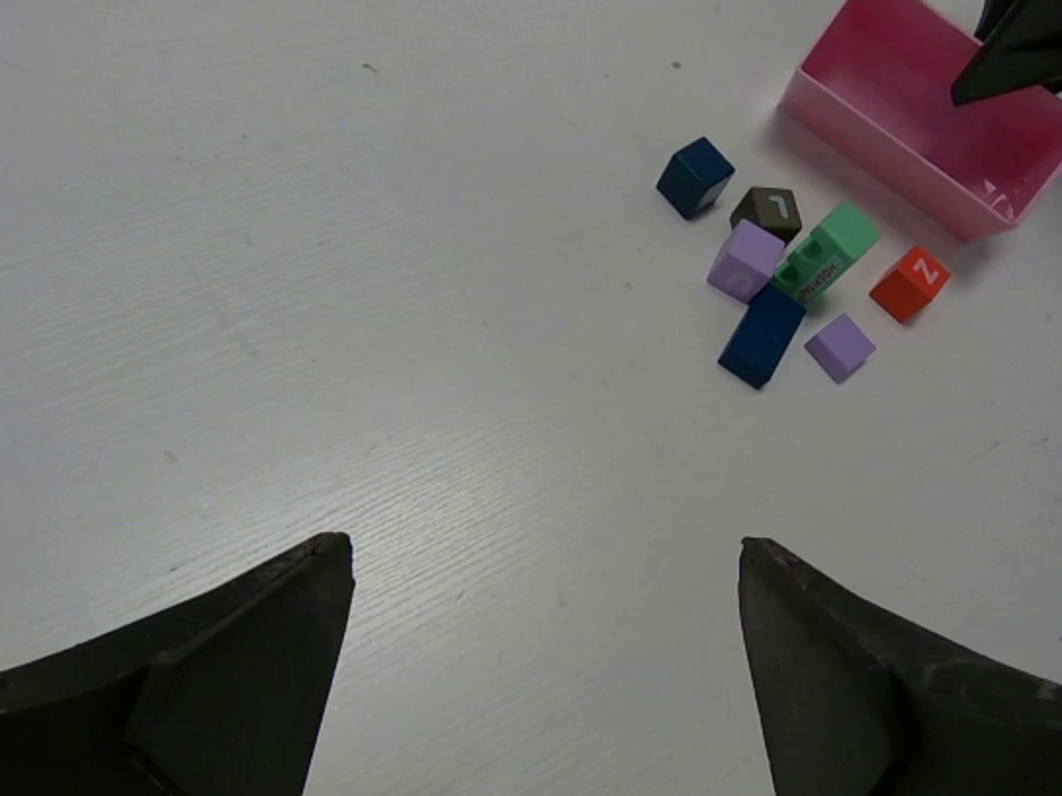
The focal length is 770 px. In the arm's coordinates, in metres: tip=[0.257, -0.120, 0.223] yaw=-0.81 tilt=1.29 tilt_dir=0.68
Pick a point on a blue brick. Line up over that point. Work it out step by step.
Blue brick: at (761, 337)
Going straight down, the gripper lands at: (420, 684)
Error right in the picture ≈ 0.175 m
Error up in the picture ≈ 0.197 m
Picture right, in the arm's axes = (cos(yaw), sin(yaw)) = (cos(-0.81), sin(-0.81)) = (0.689, -0.724)
Picture up, in the arm's axes = (-sin(yaw), cos(yaw)) = (0.724, 0.689)
Move = error right · picture right + error up · picture up = 0.175 · (0.689, -0.724) + 0.197 · (0.724, 0.689) = (0.263, 0.009) m
Target = tip + move = (0.257, -0.120) + (0.263, 0.009) = (0.520, -0.111) m
Distance to move = √(0.263² + 0.009²) = 0.263 m
Lined up before moving (within 0.02 m)? 0.263 ≥ 0.02, so no
